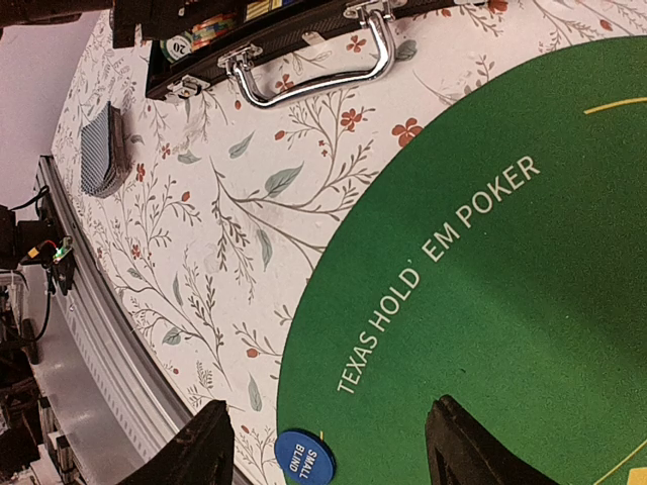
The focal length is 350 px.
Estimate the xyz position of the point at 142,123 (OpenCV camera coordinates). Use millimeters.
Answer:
(-183, -116, 298)

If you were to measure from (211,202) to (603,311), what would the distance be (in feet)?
0.833

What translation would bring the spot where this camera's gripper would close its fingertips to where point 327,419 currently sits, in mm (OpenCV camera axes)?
(0, 61, 104)

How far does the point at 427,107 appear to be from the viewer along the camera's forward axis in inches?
6.57

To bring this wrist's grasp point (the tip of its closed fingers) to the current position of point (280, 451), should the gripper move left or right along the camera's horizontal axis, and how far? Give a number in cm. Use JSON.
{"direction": "left", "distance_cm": 3.3}

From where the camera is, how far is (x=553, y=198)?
5.34 inches

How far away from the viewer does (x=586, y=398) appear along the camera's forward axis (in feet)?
0.408

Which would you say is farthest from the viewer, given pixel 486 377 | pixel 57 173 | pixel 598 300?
pixel 57 173

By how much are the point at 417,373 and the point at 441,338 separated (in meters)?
0.024

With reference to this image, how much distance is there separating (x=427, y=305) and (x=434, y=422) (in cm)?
8.2

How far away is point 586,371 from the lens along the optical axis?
12.6 centimetres

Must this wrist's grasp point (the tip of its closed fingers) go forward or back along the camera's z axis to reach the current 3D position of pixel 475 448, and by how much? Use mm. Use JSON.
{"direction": "back", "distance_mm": 31}

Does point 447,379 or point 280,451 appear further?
point 280,451

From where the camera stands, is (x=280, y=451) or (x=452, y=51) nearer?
(x=452, y=51)

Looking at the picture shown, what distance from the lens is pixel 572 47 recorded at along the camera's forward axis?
0.124m

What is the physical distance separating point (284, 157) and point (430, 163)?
0.092 metres

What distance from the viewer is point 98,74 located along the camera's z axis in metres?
0.369

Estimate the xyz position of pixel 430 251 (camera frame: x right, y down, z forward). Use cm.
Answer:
(5.2, 0.5, 16.7)

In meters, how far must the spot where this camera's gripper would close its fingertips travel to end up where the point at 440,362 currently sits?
0.092

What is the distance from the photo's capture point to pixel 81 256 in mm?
379

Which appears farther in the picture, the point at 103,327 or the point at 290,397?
the point at 103,327

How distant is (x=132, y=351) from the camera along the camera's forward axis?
31.6cm

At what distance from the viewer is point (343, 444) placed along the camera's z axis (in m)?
0.192

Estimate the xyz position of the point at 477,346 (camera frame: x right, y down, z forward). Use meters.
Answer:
(0.076, 0.053, 0.155)

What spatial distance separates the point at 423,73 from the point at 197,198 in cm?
18.4

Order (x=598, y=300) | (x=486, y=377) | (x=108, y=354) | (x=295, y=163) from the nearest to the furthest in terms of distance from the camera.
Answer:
1. (x=598, y=300)
2. (x=486, y=377)
3. (x=295, y=163)
4. (x=108, y=354)

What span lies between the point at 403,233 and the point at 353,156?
5.2 centimetres
